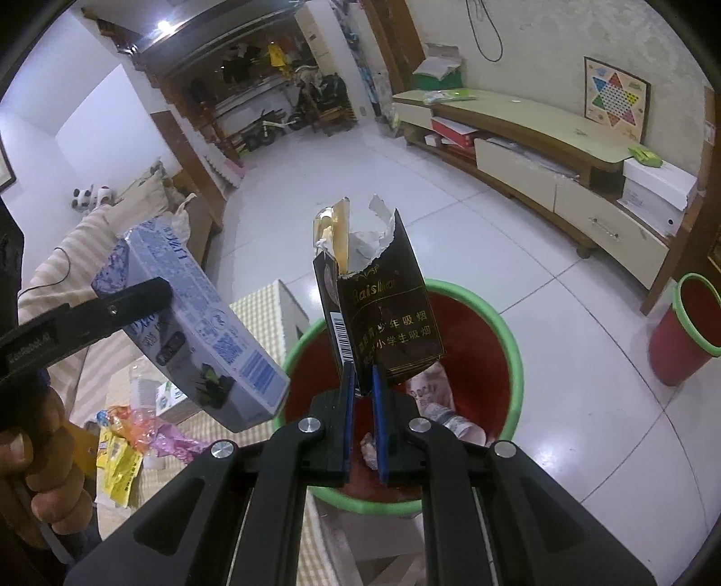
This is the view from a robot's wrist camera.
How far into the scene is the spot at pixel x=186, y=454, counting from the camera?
Its depth is about 9.8 in.
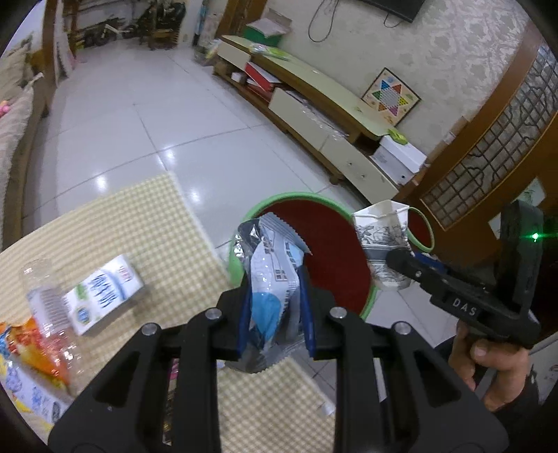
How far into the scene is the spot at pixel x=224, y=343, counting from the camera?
Its depth is about 2.5 in.
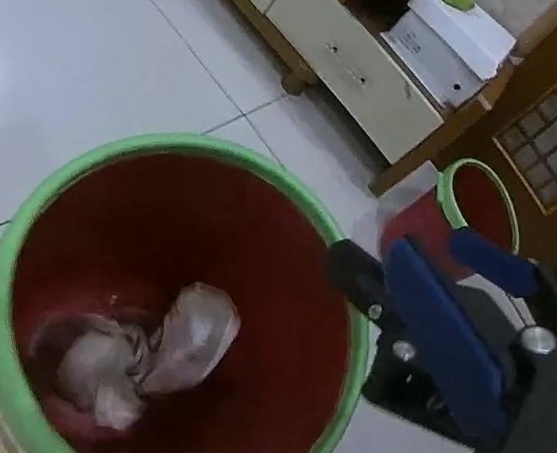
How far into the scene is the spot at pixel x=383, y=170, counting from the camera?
Its depth is about 48.4 in.
